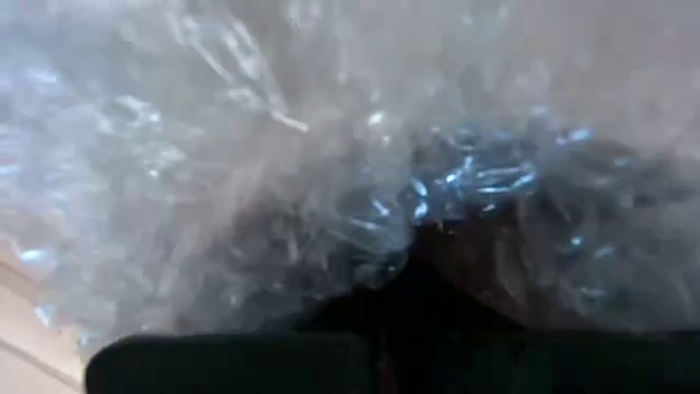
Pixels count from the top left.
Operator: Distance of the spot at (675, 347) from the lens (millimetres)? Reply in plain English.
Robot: From where the picture was taken, the spot at (675, 347) is about 34 millimetres away.
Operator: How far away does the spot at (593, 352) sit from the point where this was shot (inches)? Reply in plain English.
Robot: The spot at (593, 352) appears at a camera distance of 1.3 inches.
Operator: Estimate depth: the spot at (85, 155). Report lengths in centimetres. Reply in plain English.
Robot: Looking through the camera, the spot at (85, 155) is about 15.0 centimetres away.
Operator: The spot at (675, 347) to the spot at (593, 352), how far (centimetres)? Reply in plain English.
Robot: The distance of the spot at (675, 347) from the spot at (593, 352) is about 0.8 centimetres.
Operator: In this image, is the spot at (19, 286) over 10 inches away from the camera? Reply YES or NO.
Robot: NO
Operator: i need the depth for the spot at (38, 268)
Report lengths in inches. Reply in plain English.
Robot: The spot at (38, 268) has a depth from the camera of 6.5 inches.
